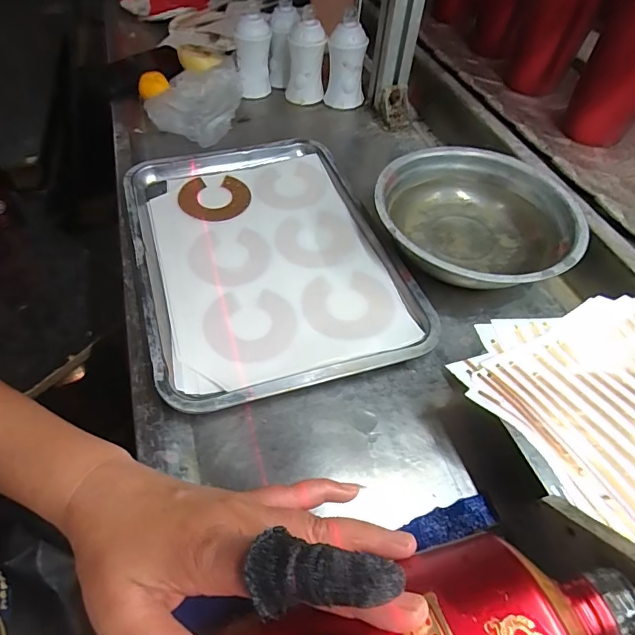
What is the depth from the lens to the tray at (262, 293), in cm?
46.5
